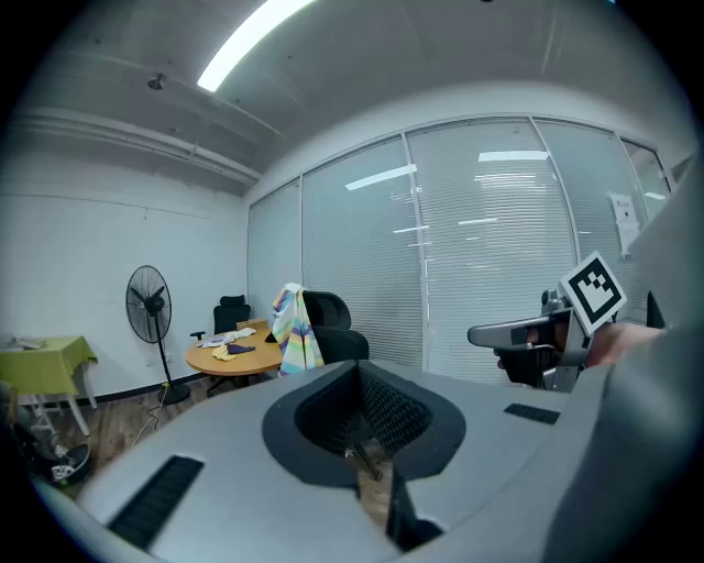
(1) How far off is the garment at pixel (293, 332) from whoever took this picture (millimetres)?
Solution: ~583 millimetres
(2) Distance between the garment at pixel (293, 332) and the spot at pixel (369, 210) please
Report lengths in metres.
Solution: ~1.056 metres
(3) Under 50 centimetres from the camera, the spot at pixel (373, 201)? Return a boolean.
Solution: false
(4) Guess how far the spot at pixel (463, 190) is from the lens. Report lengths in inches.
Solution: ~36.1 inches
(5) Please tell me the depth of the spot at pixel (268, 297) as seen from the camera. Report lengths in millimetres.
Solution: ~1822 millimetres
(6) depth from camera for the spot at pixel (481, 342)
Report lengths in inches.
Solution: ~6.6 inches
